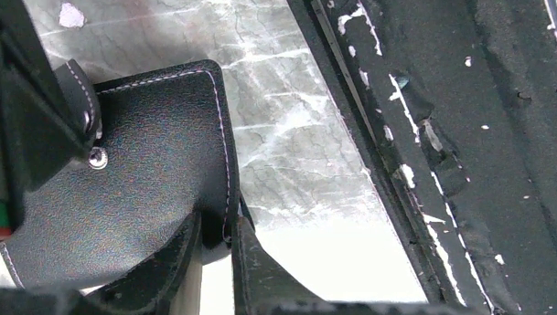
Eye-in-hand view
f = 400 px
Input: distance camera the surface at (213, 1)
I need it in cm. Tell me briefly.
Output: Depth: 14.1cm.
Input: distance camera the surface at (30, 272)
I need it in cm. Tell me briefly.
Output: Depth: 14.9cm.
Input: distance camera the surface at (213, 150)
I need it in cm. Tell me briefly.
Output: Depth: 13.5cm.
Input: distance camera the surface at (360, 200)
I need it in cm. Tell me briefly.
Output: Depth: 15.8cm.
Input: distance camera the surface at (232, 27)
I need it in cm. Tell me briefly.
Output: Depth: 14.3cm.
